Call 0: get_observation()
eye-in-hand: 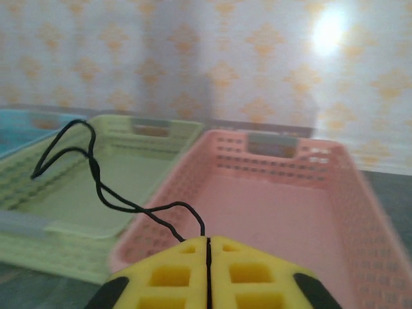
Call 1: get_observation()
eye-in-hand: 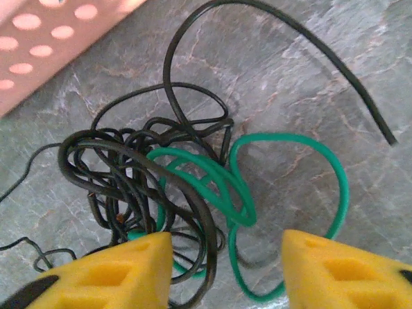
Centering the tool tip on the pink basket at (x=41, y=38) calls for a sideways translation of 77 millimeters left.
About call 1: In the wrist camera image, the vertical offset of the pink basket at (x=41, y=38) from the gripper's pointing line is 62 millimeters up.
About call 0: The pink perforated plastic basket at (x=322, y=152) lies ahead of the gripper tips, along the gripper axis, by 274 millimeters.
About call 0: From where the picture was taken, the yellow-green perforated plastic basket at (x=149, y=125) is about 464 millimeters away.
